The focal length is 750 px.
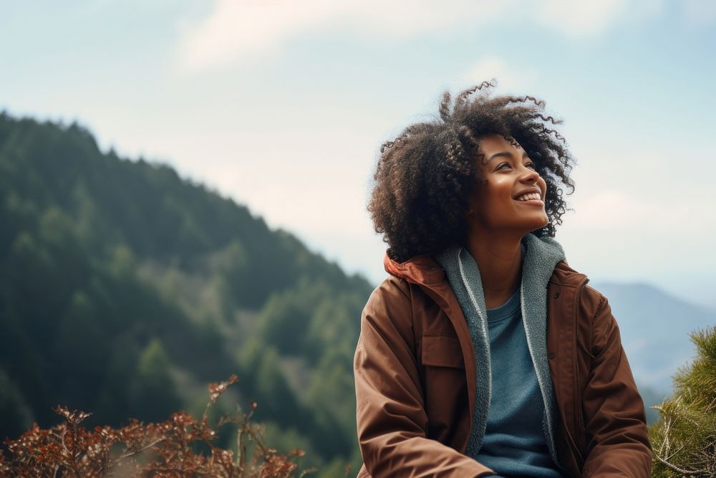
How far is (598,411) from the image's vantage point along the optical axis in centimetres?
205

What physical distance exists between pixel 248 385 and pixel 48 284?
10087 millimetres

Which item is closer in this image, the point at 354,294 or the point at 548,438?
the point at 548,438

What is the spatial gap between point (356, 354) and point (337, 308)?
4115 centimetres

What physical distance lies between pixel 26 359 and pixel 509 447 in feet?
91.9

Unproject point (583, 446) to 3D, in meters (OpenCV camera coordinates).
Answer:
(0.63, 0.58, 2.10)

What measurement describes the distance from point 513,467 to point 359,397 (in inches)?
18.1

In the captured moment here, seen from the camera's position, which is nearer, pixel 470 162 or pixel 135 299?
pixel 470 162

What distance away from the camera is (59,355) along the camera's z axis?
98.1 ft

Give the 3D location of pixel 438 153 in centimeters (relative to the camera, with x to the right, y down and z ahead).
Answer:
(25, -27, 236)

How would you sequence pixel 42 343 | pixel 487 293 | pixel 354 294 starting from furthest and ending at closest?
pixel 354 294 > pixel 42 343 > pixel 487 293

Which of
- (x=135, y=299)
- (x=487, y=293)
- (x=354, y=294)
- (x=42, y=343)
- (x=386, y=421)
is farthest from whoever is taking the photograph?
(x=354, y=294)

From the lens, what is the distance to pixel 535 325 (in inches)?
84.5

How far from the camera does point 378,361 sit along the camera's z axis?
2086mm

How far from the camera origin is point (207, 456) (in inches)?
149

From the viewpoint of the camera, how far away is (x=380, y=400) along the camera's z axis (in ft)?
6.54

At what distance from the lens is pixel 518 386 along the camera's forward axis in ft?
7.04

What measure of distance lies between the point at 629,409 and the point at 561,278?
16.6 inches

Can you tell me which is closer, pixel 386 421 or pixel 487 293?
pixel 386 421

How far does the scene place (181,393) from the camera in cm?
3275

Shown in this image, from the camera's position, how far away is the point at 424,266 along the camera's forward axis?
2266 millimetres

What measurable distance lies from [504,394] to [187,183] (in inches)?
1857

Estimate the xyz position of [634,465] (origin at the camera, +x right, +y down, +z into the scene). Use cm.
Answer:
(72, 59, 194)
